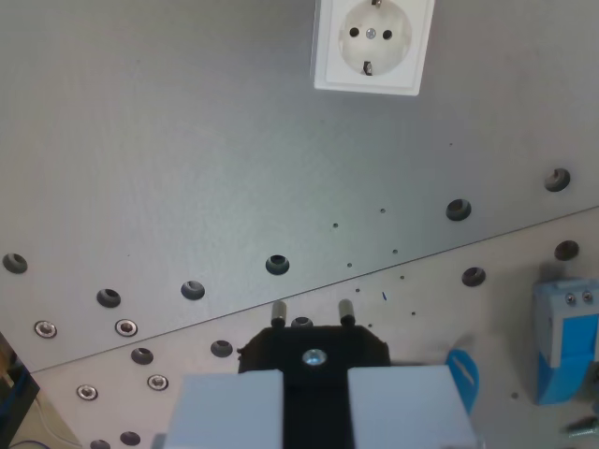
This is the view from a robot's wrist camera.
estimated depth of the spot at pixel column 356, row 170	40 centimetres
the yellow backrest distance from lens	not in the image
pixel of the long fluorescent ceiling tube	not in the image
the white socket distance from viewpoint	33 centimetres
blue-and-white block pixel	column 567, row 338
